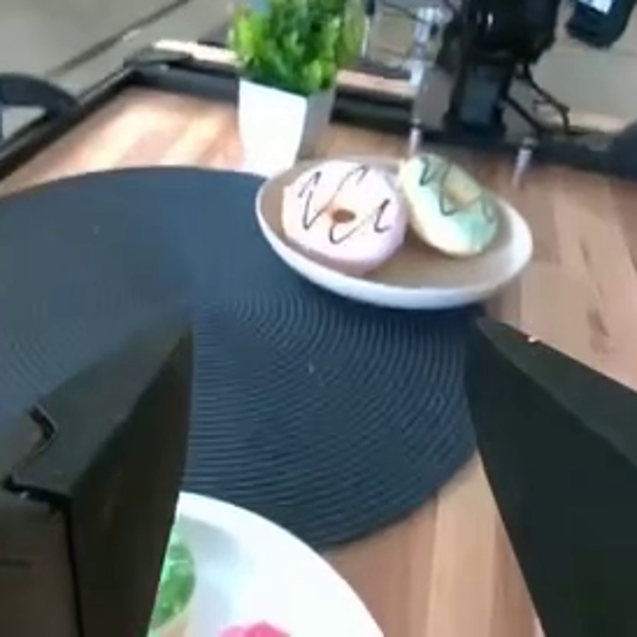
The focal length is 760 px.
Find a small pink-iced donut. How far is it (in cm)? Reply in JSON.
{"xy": [342, 198], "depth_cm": 52.9}
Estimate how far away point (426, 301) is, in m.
0.473
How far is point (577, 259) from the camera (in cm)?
59.4
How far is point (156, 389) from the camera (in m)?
0.080
